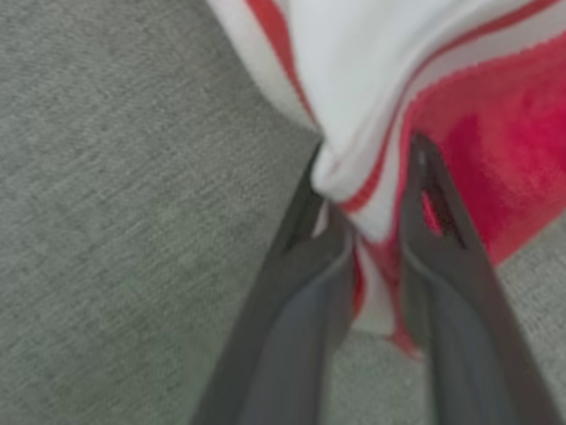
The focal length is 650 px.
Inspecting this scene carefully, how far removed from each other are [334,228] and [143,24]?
6.6 centimetres

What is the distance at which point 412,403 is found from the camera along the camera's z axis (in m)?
0.139

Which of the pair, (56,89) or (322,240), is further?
(56,89)

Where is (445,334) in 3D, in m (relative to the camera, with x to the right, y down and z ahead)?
(0.018, 0.013, 0.071)

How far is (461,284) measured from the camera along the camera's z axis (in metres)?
0.075

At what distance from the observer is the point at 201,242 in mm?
133

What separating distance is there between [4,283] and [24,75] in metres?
0.041

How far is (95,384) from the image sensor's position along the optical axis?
13.9 centimetres

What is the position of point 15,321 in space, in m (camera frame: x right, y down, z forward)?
(-0.053, 0.021, 0.137)

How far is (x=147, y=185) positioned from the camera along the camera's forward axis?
13.2 centimetres

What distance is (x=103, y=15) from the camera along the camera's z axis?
126 mm

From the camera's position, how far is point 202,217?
132 millimetres

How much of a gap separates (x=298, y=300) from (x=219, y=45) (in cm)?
6.8

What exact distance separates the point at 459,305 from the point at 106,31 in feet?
0.294

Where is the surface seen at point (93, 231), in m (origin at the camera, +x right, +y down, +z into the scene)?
(-0.037, 0.003, 0.133)

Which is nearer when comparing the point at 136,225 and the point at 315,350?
the point at 315,350

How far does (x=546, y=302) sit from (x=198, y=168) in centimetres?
7.8

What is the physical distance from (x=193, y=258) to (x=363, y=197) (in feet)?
0.169

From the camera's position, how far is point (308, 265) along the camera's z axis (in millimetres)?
80

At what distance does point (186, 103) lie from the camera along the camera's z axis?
0.422 ft
